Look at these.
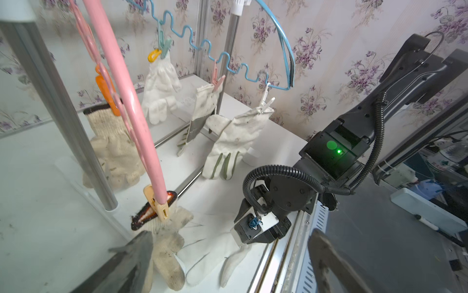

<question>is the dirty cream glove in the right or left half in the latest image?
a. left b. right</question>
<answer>a. left</answer>
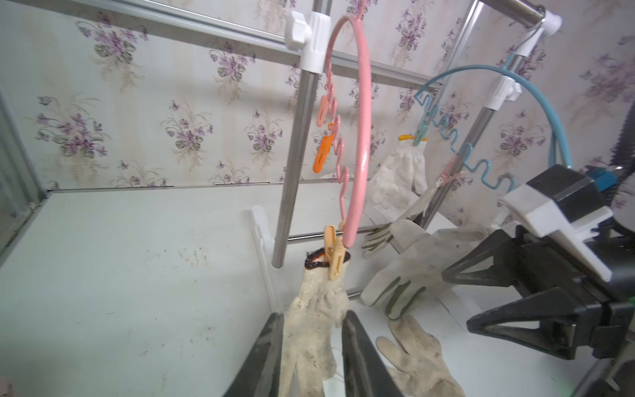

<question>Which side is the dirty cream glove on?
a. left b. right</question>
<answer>b. right</answer>
